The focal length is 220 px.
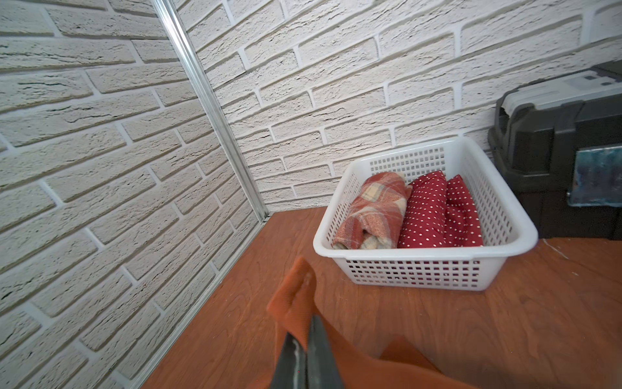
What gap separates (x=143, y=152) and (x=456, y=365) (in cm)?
63.4

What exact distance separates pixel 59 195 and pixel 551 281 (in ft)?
2.428

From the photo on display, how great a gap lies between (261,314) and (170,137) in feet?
1.439

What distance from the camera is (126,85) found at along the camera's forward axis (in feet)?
1.491

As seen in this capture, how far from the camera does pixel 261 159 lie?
2.285ft

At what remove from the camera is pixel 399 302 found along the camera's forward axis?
1.108 feet

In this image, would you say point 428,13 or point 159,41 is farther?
point 159,41

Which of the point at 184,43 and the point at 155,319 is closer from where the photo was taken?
the point at 155,319

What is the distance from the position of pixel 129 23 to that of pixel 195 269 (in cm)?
53.9

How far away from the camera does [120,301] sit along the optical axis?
41.6cm

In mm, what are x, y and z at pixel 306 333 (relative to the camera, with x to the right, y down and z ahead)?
(0, 46, 79)

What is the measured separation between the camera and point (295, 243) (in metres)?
0.583

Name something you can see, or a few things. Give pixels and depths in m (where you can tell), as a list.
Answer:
- white mesh basket [420, 255]
- plaid skirt [370, 208]: 0.362 m
- polka-dot skirt [431, 211]: 0.373 m

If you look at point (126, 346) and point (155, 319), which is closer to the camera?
point (126, 346)

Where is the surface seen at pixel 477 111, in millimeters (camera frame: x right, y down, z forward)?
(349, -171, 446)

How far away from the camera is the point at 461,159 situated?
474 mm

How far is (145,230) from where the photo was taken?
0.461m

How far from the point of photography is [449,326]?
11.25 inches
